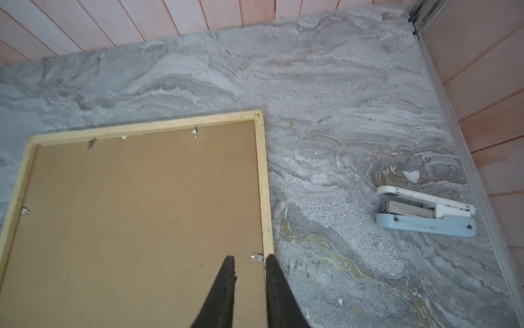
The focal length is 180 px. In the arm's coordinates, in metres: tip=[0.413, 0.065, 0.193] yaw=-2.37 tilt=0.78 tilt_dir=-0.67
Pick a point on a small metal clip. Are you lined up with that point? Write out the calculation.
Small metal clip: at (257, 256)
Spot straight below the gripper: (264, 237)
Gap right in the image ≈ -0.010 m
Gap up in the image ≈ -0.023 m
Image right, in the arm's axes = (cos(yaw), sin(yaw)) = (cos(-2.37), sin(-2.37)) = (-0.717, -0.697)
Image up, in the arm's axes = (-sin(yaw), cos(yaw)) = (0.697, -0.717)
Move = gap right × image right + gap up × image up = -0.010 × (-0.717, -0.697) + (-0.023) × (0.697, -0.717) = (-0.009, 0.023) m
Target = tip + move = (0.413, 0.065) + (-0.009, 0.023) = (0.404, 0.088) m
Length of the move = √((-0.009)² + 0.023²) = 0.025 m
Lined up (within 0.02 m)? 0.025 ≥ 0.02, so no
